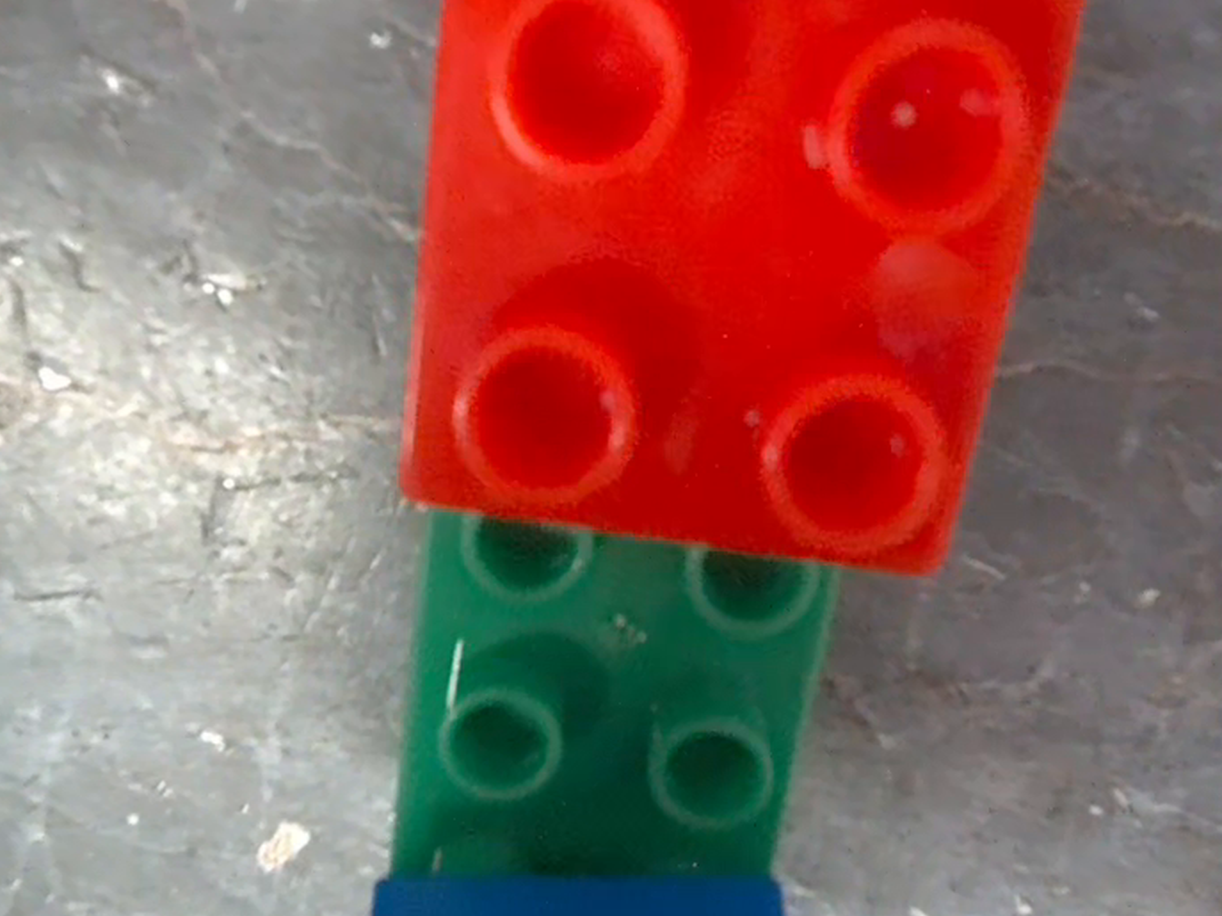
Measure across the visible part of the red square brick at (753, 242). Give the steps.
True span ≈ 3.4 cm
Edges: (426, 191), (1017, 283)
Span in the image = sqrt((1017 - 426)^2 + (283 - 191)^2) = 598 px
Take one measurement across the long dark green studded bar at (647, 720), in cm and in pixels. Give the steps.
True span ≈ 3.1 cm
Edges: (411, 694), (800, 738)
Span in the image = sqrt((800 - 411)^2 + (738 - 694)^2) = 391 px
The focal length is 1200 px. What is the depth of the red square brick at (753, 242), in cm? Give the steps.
Depth = focal length * true span / span in the image = 1200 * 3.4 / 598 = 6.8 cm
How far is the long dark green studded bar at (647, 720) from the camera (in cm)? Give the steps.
Depth = focal length * true span / span in the image = 1200 * 3.1 / 391 = 9.5 cm
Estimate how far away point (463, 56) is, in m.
0.067
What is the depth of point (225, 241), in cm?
10.4
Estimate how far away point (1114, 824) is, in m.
0.119
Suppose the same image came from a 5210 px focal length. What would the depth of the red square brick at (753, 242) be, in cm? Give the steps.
Depth = focal length * true span / span in the image = 5210 * 3.4 / 598 = 29.6 cm
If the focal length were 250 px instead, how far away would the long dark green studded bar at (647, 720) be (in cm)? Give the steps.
Depth = focal length * true span / span in the image = 250 * 3.1 / 391 = 2.0 cm
